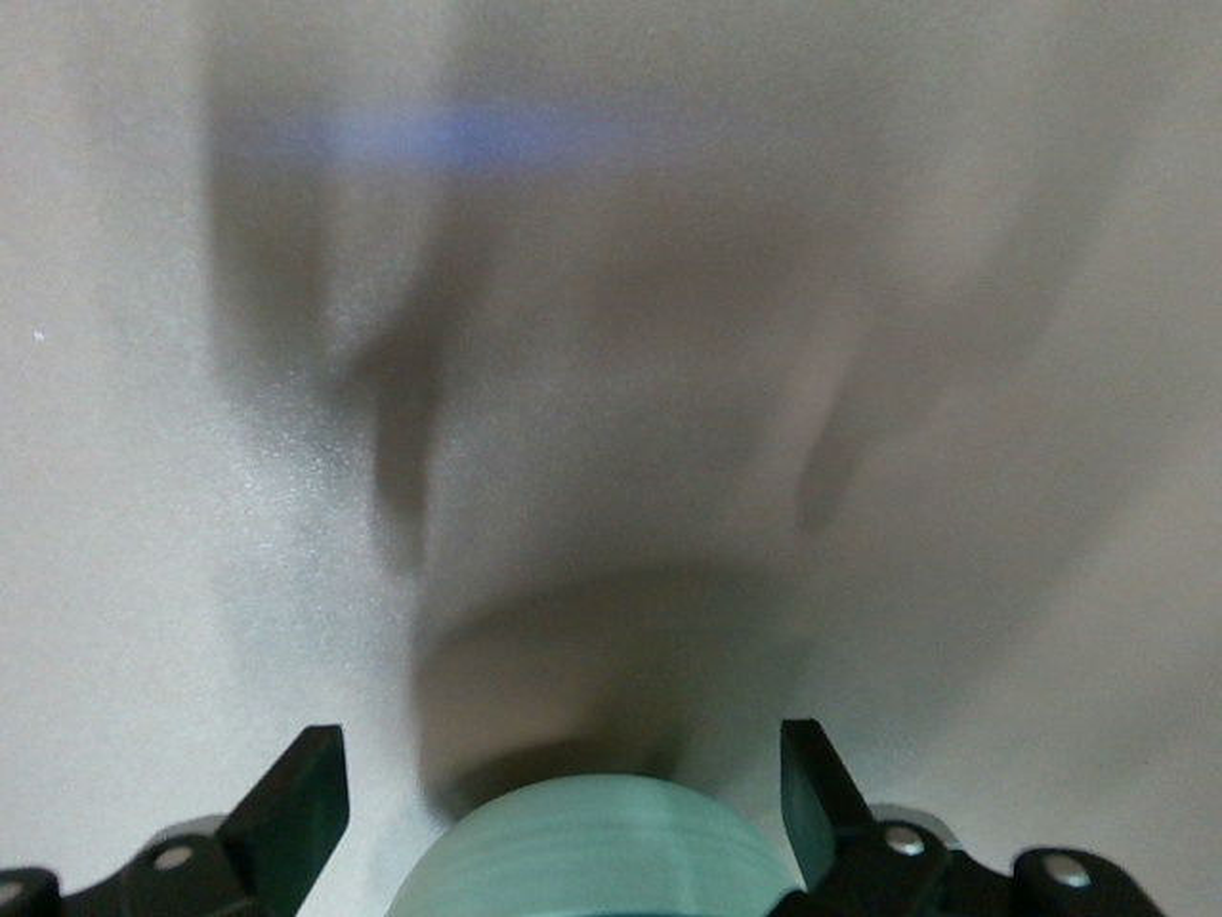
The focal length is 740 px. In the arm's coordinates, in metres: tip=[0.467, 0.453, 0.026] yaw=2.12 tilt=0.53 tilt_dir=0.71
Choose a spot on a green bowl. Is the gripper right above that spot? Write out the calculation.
Green bowl: pixel (600, 845)
Where the gripper would land: (561, 639)
Error right in the image ≈ 0.006 m
Error up in the image ≈ -0.025 m
Image right, in the arm's axes = (cos(yaw), sin(yaw)) = (cos(2.12), sin(2.12)) = (-0.522, 0.853)
Image up, in the arm's axes = (-sin(yaw), cos(yaw)) = (-0.853, -0.522)
Move = error right × image right + error up × image up = 0.006 × (-0.522, 0.853) + (-0.025) × (-0.853, -0.522) = (0.018, 0.018) m
Target = tip + move = (0.467, 0.453) + (0.018, 0.018) = (0.485, 0.471) m
Length of the move = √(0.018² + 0.018²) = 0.025 m
Lined up (within 0.02 m)? 0.025 ≥ 0.02, so no
